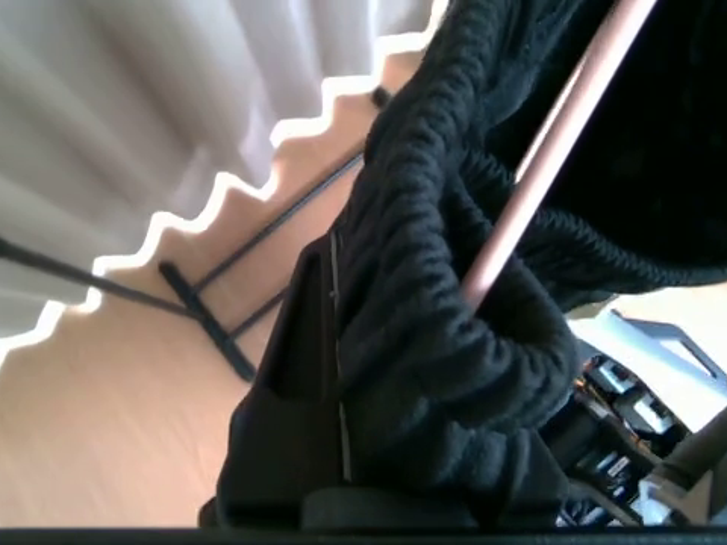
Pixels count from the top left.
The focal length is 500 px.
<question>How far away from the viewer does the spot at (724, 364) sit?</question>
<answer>That's 121 centimeters.</answer>
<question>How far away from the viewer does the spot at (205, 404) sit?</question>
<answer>That's 131 centimeters.</answer>
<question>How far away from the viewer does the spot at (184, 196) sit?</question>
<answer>That's 131 centimeters.</answer>
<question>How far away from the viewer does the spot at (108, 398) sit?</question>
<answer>That's 132 centimeters.</answer>
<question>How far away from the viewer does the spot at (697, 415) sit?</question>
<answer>That's 90 centimeters.</answer>
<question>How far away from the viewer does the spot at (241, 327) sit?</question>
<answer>That's 134 centimeters.</answer>
